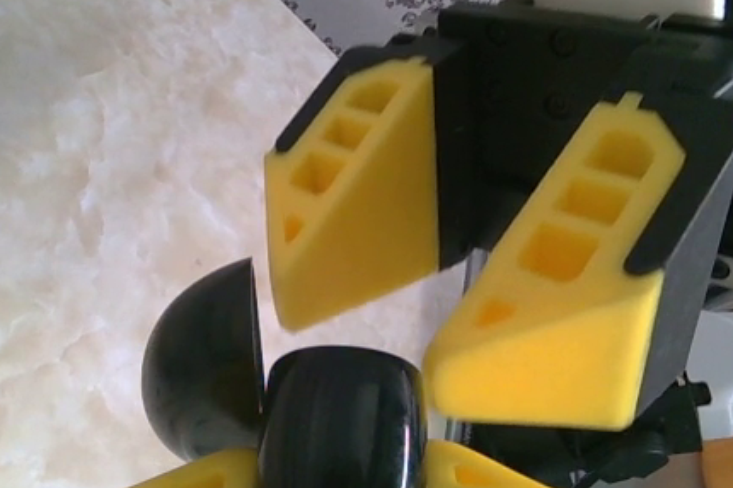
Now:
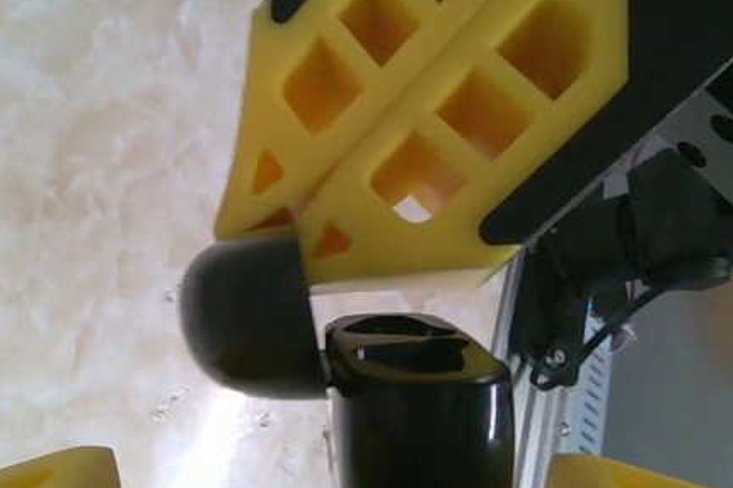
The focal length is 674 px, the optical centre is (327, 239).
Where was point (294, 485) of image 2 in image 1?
out of view
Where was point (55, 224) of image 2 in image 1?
out of view
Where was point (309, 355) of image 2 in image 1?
on the gripper
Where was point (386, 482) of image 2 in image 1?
on the gripper
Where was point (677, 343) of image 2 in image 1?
out of view
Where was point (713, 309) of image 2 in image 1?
out of view
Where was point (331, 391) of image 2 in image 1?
on the gripper
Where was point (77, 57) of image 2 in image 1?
out of view
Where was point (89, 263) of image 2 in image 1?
out of view
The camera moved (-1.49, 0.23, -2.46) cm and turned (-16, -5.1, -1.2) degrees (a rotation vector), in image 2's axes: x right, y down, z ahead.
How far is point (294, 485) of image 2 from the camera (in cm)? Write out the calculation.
In image 1: out of view, so can't triangulate
Estimated depth ≈ 33.3 cm
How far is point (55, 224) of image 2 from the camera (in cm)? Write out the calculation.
In image 1: out of view, so can't triangulate
Estimated depth ≈ 29.1 cm
